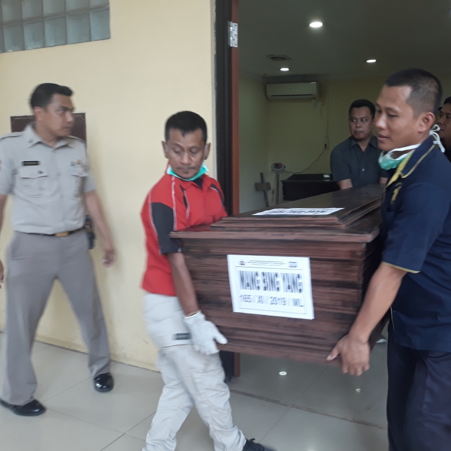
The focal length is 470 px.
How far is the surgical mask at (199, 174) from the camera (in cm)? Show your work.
Edge pixels: (166, 173), (207, 168)
Physical size ~ 14.7 cm
Apparent size = sqrt((207 - 166)**2 + (173 - 168)**2) = 41 px
Depth = focal length * physical size / apparent size = 470 * 14.7 / 41 = 168.5 cm
